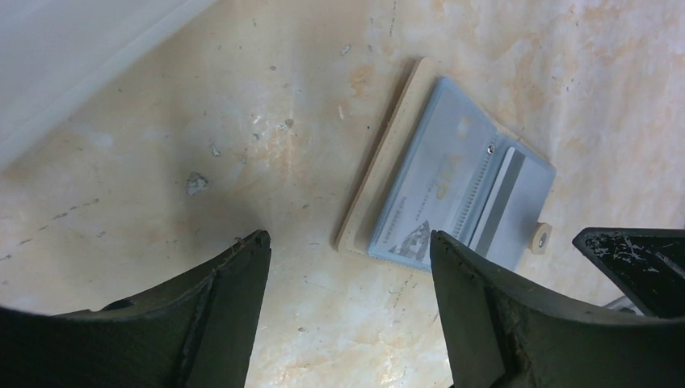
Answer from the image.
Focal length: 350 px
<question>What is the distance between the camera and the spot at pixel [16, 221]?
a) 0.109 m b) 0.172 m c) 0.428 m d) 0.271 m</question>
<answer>a) 0.109 m</answer>
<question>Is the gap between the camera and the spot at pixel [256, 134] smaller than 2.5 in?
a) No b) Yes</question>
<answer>a) No</answer>
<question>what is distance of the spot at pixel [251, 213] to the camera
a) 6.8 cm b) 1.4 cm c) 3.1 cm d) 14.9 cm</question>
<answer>d) 14.9 cm</answer>
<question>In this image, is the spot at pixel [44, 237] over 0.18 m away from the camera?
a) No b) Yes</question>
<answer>a) No</answer>
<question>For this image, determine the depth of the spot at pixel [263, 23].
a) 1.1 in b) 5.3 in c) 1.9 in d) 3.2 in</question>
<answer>b) 5.3 in</answer>
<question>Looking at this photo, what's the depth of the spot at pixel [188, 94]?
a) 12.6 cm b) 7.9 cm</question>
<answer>a) 12.6 cm</answer>
